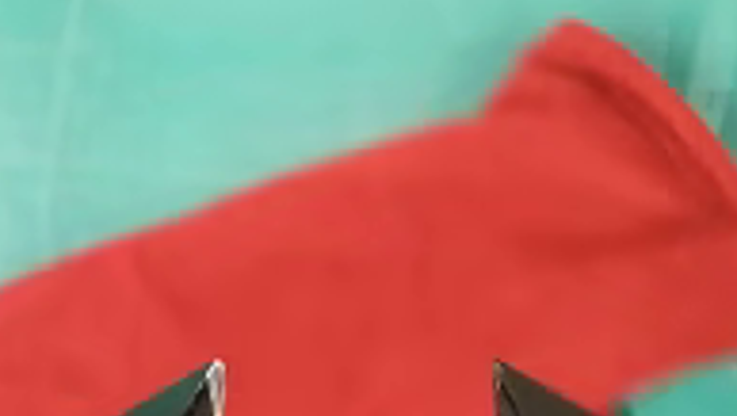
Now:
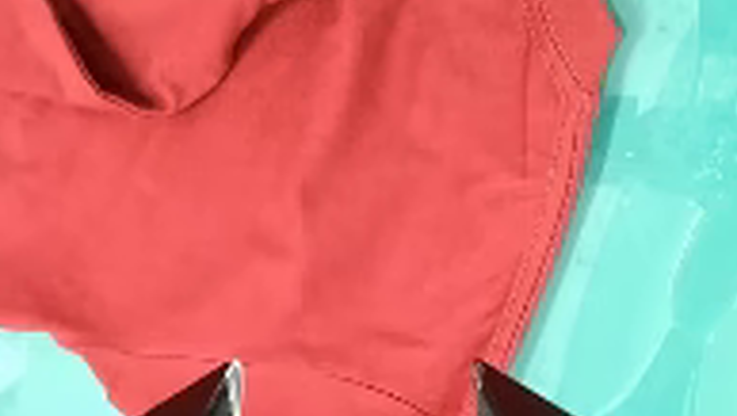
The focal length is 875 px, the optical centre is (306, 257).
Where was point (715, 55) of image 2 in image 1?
out of view
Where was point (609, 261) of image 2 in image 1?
out of view
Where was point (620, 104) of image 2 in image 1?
out of view
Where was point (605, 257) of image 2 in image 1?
out of view
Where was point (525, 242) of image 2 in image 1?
out of view
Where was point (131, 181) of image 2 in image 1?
out of view
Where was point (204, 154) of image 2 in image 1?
out of view
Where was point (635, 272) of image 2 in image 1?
out of view
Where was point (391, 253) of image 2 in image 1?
out of view
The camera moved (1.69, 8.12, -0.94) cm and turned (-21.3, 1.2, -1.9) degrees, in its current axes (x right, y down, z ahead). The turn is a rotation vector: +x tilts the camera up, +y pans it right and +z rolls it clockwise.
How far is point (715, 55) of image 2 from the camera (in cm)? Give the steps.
In image 1: out of view, so can't triangulate
Estimated depth ≈ 31.8 cm
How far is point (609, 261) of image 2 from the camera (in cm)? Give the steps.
In image 1: out of view, so can't triangulate
Estimated depth ≈ 35.0 cm
